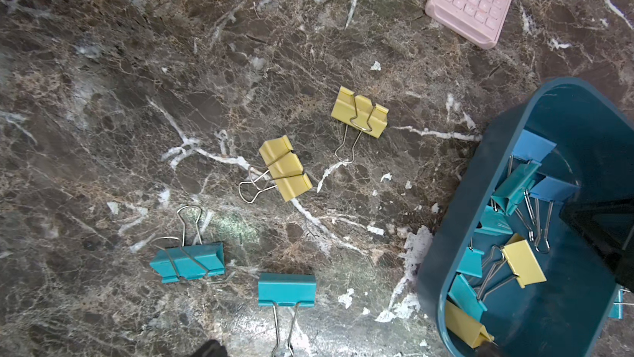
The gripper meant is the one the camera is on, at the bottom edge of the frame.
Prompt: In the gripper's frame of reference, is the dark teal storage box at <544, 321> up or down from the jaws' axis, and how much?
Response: The up/down move of the end effector in its own frame that lines it up with the dark teal storage box at <544, 321> is 12.4 centimeters down.

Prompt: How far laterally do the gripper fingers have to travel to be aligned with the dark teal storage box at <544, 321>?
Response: Relative to the jaws, the side-to-side position of the dark teal storage box at <544, 321> is 19.9 centimeters right.

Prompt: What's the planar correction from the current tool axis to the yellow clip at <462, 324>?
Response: Aligning the claw with the yellow clip at <462, 324> in the gripper's frame takes 10.6 centimeters right and 10.9 centimeters down.

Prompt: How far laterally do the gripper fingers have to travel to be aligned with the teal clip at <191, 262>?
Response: Relative to the jaws, the side-to-side position of the teal clip at <191, 262> is 12.8 centimeters left.

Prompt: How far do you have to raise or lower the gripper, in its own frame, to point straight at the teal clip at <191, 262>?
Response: The TCP, moving up or down in gripper coordinates to center on the teal clip at <191, 262>, needs to go 4.4 centimeters down.

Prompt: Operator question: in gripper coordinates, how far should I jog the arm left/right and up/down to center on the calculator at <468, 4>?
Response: The in-plane displacement from the gripper axis to the calculator at <468, 4> amounts to 11.7 centimeters right and 14.0 centimeters up.

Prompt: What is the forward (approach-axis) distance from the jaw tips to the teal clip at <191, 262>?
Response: Depth-wise, along the approach, the teal clip at <191, 262> lies in front of the fingers by 10.8 centimeters.

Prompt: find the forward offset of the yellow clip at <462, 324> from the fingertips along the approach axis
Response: The forward distance from the fingertips along the gripper's pointing direction to the yellow clip at <462, 324> is 10.4 centimeters.

